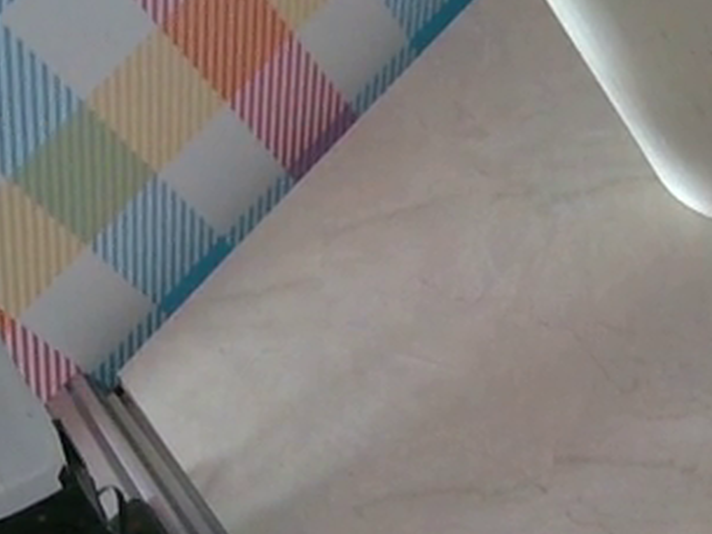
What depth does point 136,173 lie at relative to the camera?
81.3 cm

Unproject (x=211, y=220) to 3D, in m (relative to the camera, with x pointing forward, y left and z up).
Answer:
(0.861, 0.132, 0.041)

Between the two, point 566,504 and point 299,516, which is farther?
point 299,516

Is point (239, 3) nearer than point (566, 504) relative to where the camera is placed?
No

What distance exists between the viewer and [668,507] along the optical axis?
0.418 m

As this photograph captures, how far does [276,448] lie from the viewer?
2.010 feet

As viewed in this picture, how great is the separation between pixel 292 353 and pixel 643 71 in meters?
0.332

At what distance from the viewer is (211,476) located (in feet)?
2.084

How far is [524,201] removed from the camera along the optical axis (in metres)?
0.626

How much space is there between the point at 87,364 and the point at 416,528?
1.466 feet

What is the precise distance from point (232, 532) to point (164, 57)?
0.412 meters

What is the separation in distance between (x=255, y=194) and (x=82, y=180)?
0.159m

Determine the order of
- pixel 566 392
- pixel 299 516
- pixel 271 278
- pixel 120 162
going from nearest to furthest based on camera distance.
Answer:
pixel 566 392 < pixel 299 516 < pixel 271 278 < pixel 120 162

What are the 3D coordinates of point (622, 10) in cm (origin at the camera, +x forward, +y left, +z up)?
(41.1, -11.8, 11.3)

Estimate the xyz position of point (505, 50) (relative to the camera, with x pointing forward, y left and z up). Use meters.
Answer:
(0.766, -0.124, 0.177)

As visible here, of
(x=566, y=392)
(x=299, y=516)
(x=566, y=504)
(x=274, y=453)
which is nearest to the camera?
(x=566, y=504)

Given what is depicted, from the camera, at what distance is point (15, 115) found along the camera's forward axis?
0.749 metres

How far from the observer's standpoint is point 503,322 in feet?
1.849

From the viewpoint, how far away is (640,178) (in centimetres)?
57.6

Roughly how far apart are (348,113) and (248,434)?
14.76 inches

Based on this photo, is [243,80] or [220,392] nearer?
[220,392]

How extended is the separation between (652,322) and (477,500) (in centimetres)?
13.7

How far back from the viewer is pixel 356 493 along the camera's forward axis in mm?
544
